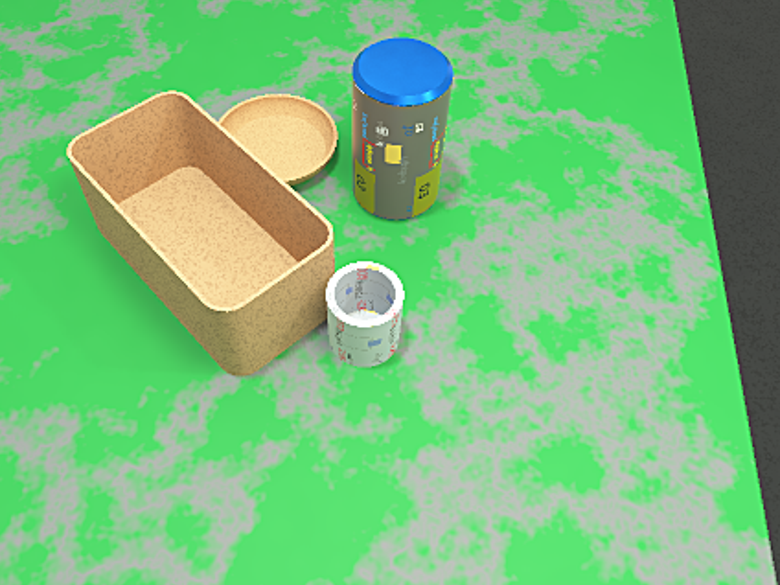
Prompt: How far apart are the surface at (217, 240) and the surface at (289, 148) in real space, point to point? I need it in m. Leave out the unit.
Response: 0.104

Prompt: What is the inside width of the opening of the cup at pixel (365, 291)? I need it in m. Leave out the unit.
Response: 0.038

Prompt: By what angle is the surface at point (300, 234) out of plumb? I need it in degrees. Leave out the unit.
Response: 0

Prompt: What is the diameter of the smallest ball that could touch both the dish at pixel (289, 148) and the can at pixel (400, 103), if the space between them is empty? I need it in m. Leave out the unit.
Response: 0.020

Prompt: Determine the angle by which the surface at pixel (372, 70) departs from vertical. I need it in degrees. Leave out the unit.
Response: 89

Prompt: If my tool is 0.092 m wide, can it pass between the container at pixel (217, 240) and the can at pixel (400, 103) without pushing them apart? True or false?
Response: false

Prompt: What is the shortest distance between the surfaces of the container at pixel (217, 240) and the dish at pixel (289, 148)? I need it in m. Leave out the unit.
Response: 0.006

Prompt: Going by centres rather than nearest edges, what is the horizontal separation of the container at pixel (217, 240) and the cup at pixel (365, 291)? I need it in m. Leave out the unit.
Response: 0.124

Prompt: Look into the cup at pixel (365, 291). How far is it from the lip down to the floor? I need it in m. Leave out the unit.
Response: 0.049

